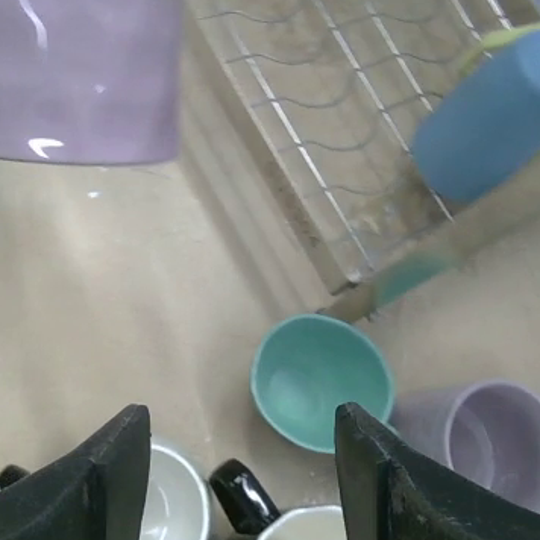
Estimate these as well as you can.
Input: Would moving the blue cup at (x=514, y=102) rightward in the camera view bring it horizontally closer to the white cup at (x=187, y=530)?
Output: no
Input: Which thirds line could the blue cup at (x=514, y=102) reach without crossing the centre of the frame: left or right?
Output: right
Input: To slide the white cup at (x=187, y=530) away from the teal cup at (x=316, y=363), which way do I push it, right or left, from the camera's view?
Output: left
